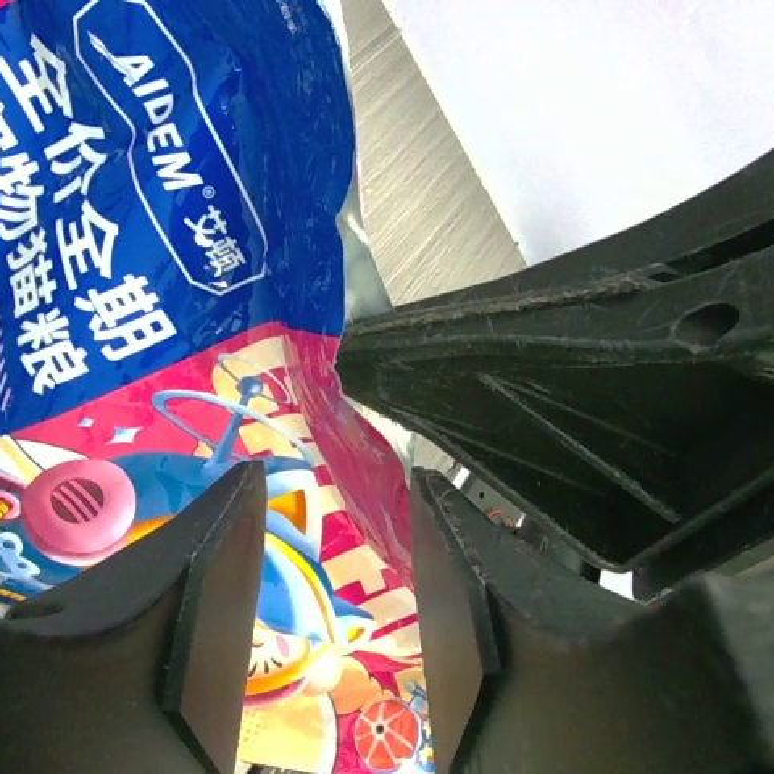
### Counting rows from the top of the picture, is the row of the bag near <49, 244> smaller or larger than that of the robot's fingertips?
smaller

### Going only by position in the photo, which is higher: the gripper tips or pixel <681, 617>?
the gripper tips

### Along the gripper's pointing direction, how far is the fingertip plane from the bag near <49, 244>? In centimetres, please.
5.4 centimetres

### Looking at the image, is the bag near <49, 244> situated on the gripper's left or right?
left

